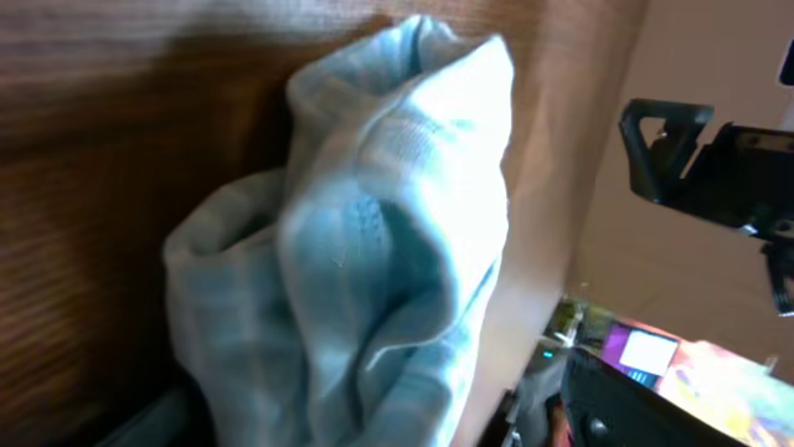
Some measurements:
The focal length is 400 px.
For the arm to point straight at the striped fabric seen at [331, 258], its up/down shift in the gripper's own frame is 3.6 centimeters up.
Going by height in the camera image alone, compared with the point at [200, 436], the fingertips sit higher.
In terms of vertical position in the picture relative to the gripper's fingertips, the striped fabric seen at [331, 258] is further up.
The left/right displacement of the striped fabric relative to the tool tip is 1.1 centimeters left.
